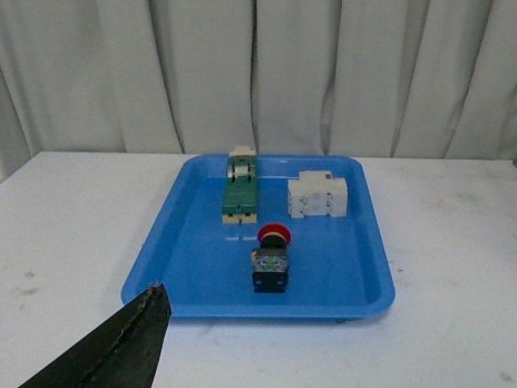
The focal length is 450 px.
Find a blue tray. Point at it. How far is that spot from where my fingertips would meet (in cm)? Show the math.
Where the fingertips would meet: at (340, 291), depth ≈ 10.2 cm
Blue tray: at (196, 254), depth ≈ 52.6 cm
Forward = object depth − fingertip depth = 52.6 − 10.2 = 42.4 cm
Right of the fingertips ≈ -13.3 cm
Down from the fingertips ≈ 4.7 cm
Total distance = √(forward² + right² + down²) = √(42.4² + (-13.3)² + 4.7²) = 44.7 cm
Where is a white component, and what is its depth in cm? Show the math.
Position in the image: (318, 193)
Edge pixels: (288, 194), (347, 194)
Size in the image = 347 − 288 = 59 px
Actual size ≈ 7.7 cm
Depth = focal length × actual size ÷ size in the image = 450 × 7.7 ÷ 59 = 58.7 cm
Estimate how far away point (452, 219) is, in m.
0.594
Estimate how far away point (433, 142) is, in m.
0.717
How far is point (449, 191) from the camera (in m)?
0.652
